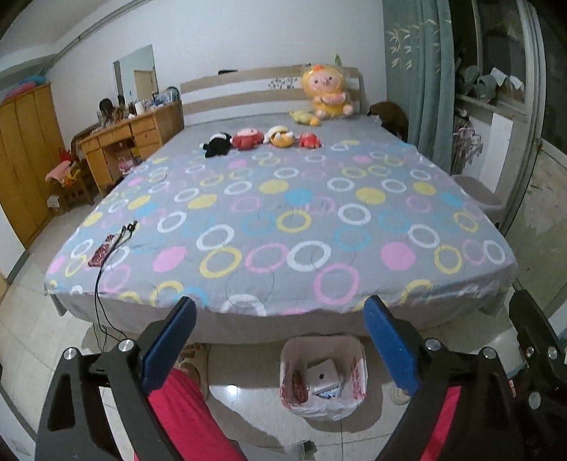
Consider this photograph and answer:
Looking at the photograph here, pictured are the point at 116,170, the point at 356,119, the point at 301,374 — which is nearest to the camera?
the point at 301,374

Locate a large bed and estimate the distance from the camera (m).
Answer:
(281, 217), 0.682 m

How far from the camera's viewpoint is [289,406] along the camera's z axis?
443mm

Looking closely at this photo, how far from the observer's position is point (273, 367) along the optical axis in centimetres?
71.5

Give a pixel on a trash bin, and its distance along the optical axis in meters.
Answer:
(323, 378), 0.618 meters

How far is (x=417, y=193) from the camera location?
751 mm

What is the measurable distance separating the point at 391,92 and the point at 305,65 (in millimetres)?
852

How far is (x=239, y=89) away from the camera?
1.86m

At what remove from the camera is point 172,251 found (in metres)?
0.59

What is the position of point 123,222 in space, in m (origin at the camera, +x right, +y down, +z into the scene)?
(-0.640, -0.036, 0.741)

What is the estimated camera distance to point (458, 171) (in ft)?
4.01

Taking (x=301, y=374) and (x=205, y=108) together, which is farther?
(x=205, y=108)

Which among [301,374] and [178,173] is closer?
[301,374]

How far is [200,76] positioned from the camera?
180.5 centimetres

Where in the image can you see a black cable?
(97,286)

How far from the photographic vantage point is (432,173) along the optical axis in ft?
2.88

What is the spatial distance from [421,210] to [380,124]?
4.356 ft

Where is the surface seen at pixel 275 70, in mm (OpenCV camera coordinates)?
(-69, -1513, 1747)

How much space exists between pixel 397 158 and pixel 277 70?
4.910 ft

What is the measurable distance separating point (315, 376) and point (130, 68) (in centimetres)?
545.8
